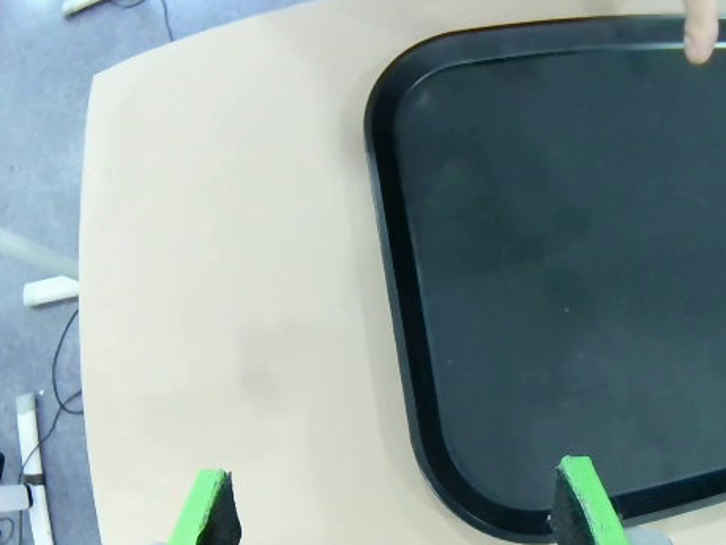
<question>The surface at x=71, y=348 vs the tray at x=603, y=245: is the first one nearer the camera? Answer yes or no.</question>
<answer>no</answer>
<question>Of the two, the surface at x=139, y=187 and the surface at x=13, y=359, which is closest to the camera?</question>
<answer>the surface at x=139, y=187</answer>
<question>What's the range from the camera to the surface at x=542, y=460?</question>
<answer>around 246 mm</answer>
